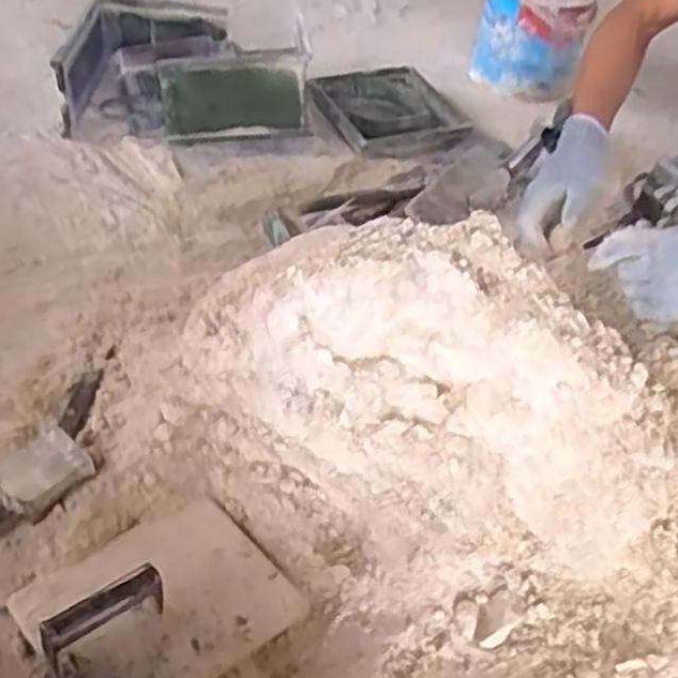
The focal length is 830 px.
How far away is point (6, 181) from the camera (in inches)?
43.95

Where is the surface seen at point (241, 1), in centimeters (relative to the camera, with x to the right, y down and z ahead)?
(-18.9, -64.4, 163.3)

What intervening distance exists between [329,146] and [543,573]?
71.0 cm

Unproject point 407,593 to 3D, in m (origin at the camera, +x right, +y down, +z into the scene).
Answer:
(0.061, 0.230, 0.740)

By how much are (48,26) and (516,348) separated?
1.12m

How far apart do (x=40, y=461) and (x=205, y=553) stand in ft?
0.56

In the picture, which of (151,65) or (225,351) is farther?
(151,65)

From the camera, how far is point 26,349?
0.91 meters

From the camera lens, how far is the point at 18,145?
1.19 meters

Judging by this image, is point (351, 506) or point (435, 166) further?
point (435, 166)

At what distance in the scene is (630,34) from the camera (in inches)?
40.73

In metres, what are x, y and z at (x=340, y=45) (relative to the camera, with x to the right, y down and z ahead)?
(0.000, -0.516, 1.510)

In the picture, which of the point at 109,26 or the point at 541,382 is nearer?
the point at 541,382

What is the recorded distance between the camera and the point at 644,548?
2.451ft

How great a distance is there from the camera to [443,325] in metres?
0.78

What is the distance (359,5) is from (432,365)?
102.8 centimetres

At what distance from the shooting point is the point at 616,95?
3.438 feet

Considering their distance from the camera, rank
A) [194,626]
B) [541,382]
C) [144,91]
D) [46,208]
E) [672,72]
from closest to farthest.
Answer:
[194,626]
[541,382]
[46,208]
[144,91]
[672,72]

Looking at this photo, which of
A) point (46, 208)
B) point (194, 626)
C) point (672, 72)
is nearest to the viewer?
point (194, 626)

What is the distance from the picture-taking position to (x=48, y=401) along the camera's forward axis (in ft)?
2.80

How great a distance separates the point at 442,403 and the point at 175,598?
1.002 feet

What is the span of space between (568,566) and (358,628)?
20.5 centimetres

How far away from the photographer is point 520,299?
2.490 feet
